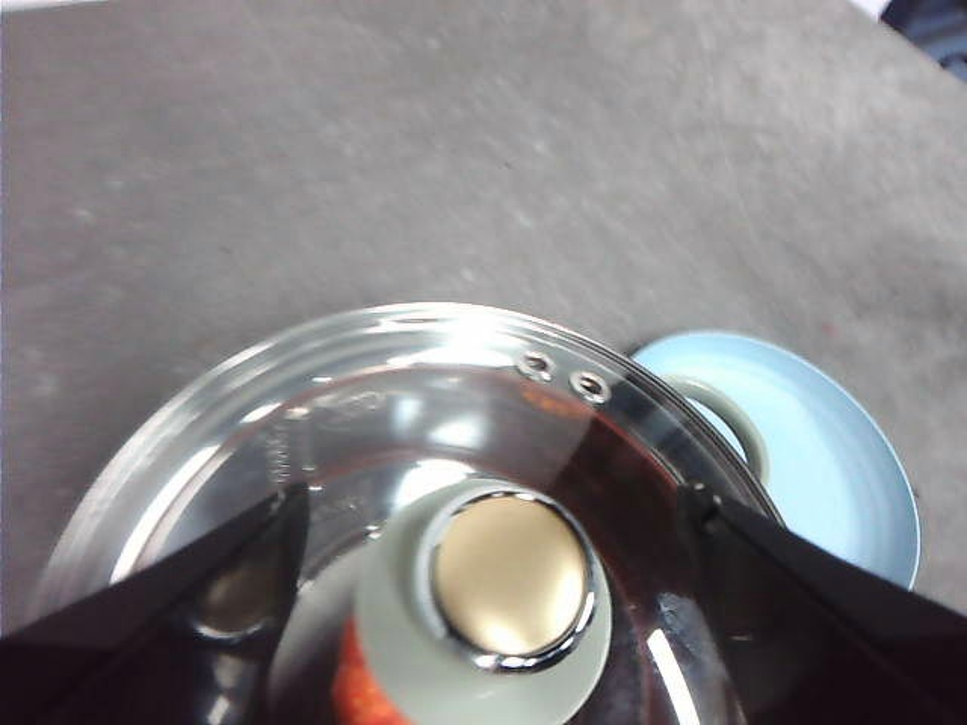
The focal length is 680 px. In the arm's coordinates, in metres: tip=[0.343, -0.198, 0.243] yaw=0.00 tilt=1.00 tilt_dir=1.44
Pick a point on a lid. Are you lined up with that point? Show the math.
Lid: pixel (387, 407)
Where the gripper would land if it went straight down: (463, 575)
Error right in the picture ≈ -0.022 m
Error up in the picture ≈ 0.093 m
Picture right, in the arm's axes = (cos(yaw), sin(yaw)) = (cos(0.00), sin(0.00)) = (1.000, 0.000)
Picture up, in the arm's axes = (-sin(yaw), cos(yaw)) = (0.000, 1.000)
Move = error right × picture right + error up × picture up = -0.022 × (1.000, 0.000) + 0.093 × (0.000, 1.000) = (-0.022, 0.093) m
New position = tip + move = (0.343, -0.198) + (-0.022, 0.093) = (0.321, -0.105) m
Length of the move = √((-0.022)² + 0.093²) = 0.096 m
Lined up (within 0.02 m)? 0.096 ≥ 0.02, so no
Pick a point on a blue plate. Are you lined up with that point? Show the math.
Blue plate: pixel (834, 479)
Where the gripper would land if it went straight down: (463, 575)
Error right in the picture ≈ 0.267 m
Error up in the picture ≈ 0.143 m
Picture right, in the arm's axes = (cos(yaw), sin(yaw)) = (cos(0.00), sin(0.00)) = (1.000, 0.000)
Picture up, in the arm's axes = (-sin(yaw), cos(yaw)) = (0.000, 1.000)
Move = error right × picture right + error up × picture up = 0.267 × (1.000, 0.000) + 0.143 × (0.000, 1.000) = (0.267, 0.143) m
New position = tip + move = (0.343, -0.198) + (0.267, 0.143) = (0.610, -0.055) m
Length of the move = √(0.267² + 0.143²) = 0.303 m
Lined up (within 0.02 m)? 0.303 ≥ 0.02, so no
